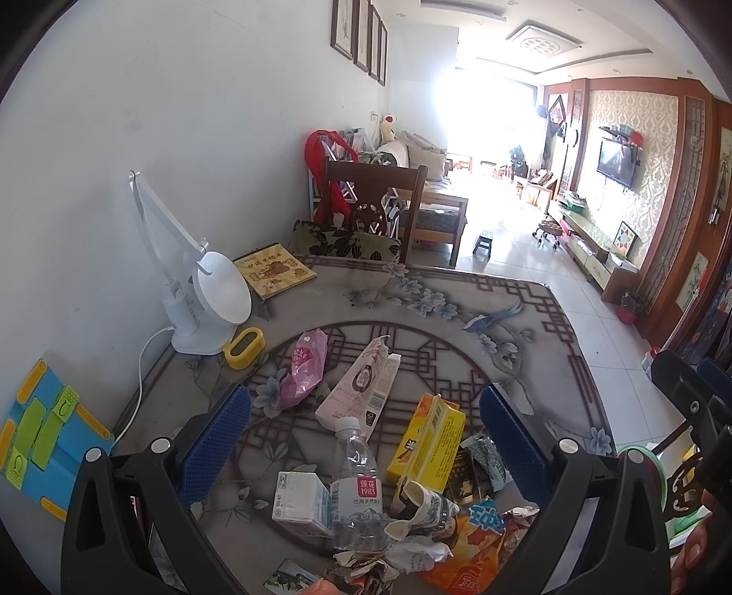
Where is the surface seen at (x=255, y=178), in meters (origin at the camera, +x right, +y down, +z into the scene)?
(-0.340, -0.398, 0.748)

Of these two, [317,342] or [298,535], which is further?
[317,342]

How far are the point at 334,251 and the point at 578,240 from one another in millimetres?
2927

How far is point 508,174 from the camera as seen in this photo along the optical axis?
409.7 cm

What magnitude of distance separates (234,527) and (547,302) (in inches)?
31.41

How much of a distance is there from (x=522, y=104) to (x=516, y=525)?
5.528 meters

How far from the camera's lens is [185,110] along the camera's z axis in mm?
397

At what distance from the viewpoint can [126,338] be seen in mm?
382

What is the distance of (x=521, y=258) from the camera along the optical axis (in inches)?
96.30

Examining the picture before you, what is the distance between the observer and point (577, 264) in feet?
8.057

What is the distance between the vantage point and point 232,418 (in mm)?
92

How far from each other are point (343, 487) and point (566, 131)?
15.863 feet

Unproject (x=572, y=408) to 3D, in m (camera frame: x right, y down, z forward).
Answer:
(0.370, 0.180, 0.381)

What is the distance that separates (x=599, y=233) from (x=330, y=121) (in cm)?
299.9

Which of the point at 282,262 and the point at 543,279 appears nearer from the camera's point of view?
the point at 282,262

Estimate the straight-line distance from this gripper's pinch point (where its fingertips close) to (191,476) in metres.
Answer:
0.088

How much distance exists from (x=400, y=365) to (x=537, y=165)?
5.072 metres

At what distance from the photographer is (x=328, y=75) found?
3.435 ft

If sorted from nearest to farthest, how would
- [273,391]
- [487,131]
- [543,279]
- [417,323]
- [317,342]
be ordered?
1. [273,391]
2. [317,342]
3. [417,323]
4. [543,279]
5. [487,131]

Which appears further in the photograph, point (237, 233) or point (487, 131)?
point (487, 131)

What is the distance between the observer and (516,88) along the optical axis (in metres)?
3.183

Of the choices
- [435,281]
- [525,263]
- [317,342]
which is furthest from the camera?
[525,263]

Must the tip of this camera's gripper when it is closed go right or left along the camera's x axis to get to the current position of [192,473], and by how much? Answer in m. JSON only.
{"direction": "left", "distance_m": 0.051}

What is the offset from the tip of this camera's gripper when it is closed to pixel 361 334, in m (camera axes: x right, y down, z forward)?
(-0.008, 0.014, 0.401)

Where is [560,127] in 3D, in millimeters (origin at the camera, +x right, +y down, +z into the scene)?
(3084, -2878, 2948)

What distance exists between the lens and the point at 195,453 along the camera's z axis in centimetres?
6.4

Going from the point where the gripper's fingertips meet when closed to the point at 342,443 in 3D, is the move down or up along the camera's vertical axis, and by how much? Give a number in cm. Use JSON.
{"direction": "down", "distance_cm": 12.4}
